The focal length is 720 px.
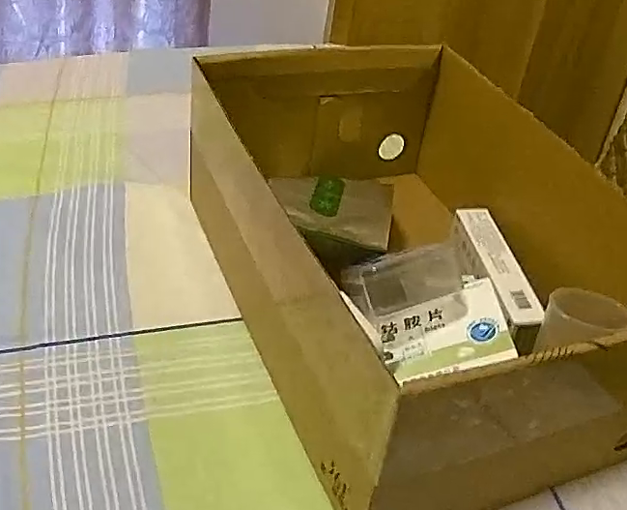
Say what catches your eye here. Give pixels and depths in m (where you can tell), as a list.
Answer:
- green-labelled packet (331, 204): 0.465 m
- white cup (582, 316)
- open cardboard box (460, 439): 0.312 m
- long white carton (495, 256): 0.504 m
- clear plastic tub (402, 282)

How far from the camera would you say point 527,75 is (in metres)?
0.998

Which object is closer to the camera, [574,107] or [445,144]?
[445,144]

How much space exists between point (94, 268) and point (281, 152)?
17.7 centimetres

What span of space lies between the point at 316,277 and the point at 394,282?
0.311ft

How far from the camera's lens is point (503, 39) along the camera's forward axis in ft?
3.104

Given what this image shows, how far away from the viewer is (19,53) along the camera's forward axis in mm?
1578

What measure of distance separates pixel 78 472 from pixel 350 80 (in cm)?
35.6

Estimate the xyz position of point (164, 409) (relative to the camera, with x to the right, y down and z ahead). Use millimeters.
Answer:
(-89, 90, 418)

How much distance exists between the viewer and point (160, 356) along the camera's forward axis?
0.452 meters

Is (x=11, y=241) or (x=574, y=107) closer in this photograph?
(x=11, y=241)

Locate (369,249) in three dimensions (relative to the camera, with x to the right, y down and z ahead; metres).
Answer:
(0.033, -0.004, 0.429)

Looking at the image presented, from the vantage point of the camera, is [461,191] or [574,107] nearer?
[461,191]

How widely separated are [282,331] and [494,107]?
255 mm

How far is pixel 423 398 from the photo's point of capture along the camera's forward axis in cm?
28.0

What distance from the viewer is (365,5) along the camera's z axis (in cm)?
86.1

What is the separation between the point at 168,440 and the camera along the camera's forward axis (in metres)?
0.400

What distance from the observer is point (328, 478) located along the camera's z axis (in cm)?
37.0
